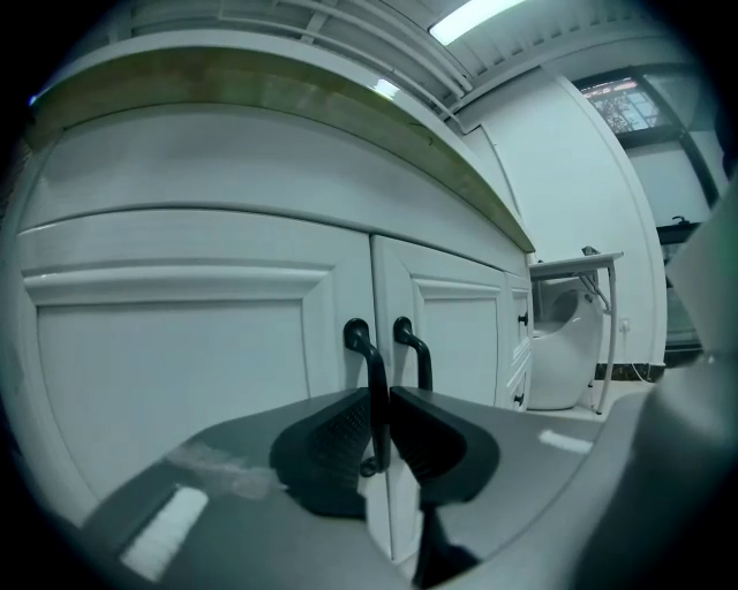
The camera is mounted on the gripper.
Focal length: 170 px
Depth to pixel [385, 221], please. (Unit: cm) No need to be exact. Answer: 13 centimeters
Give me the depth of the twin handle at [423, 358]. (Unit: cm) No need to be exact. Answer: 12 centimeters
What's the distance to pixel [284, 254] from the camera position? (Unit: cm) No need to be exact. Answer: 8 centimeters
Estimate the distance from the camera to pixel [427, 255]. (Unit: cm) No need to be exact. Answer: 15 centimeters
